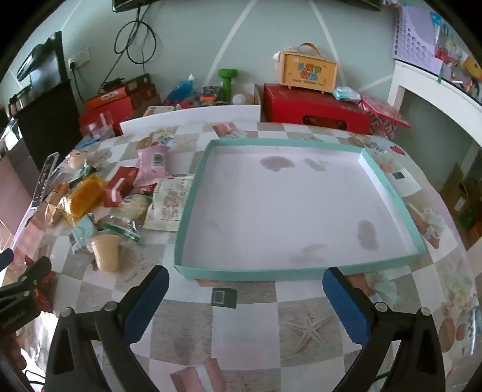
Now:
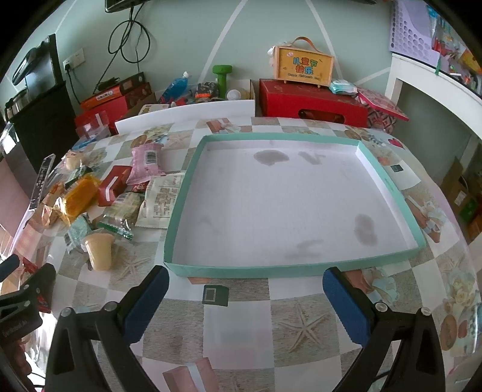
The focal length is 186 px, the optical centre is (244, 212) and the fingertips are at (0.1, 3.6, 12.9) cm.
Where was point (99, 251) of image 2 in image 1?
[106, 253]
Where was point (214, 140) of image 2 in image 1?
[221, 145]
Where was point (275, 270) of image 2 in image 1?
[281, 273]
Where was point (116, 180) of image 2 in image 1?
[123, 181]
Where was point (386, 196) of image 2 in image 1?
[387, 203]
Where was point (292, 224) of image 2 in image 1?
[297, 229]
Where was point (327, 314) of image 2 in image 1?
[331, 316]
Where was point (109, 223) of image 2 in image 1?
[115, 224]
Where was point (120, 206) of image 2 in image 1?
[127, 207]
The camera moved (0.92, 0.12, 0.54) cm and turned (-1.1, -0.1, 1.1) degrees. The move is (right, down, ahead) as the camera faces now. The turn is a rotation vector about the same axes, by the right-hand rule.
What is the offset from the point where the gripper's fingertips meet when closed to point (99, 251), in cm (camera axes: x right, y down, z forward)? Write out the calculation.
Same point in image 1: (106, 253)
Lens distortion: too large to triangulate
Estimated depth ≈ 16.1 cm
Right of the camera ≈ -16.5 cm
Down from the camera ≈ 4.5 cm
Offset = (right, down, depth) - fingertips = (-16.5, 4.5, 16.1) - (0.1, 3.6, 12.9) = (-16.6, 0.9, 3.2) cm
Would the fingertips close on that exact spot? no
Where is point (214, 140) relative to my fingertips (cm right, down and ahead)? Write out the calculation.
Same point in image 1: (221, 145)
Lens distortion: small
With the camera's turn undone = (221, 145) rotated by (1.1, 0.1, -1.1) degrees = (220, 141)
Shift in x = 220 - 214 = 6 px, too small to triangulate
Estimated depth ≈ 30.2 cm
Right of the camera ≈ -5.1 cm
Down from the camera ≈ -12.4 cm
Offset = (right, down, depth) - fingertips = (-5.1, -12.4, 30.2) - (0.1, 3.6, 12.9) = (-5.2, -16.0, 17.3) cm
Would the fingertips close on that exact spot? no
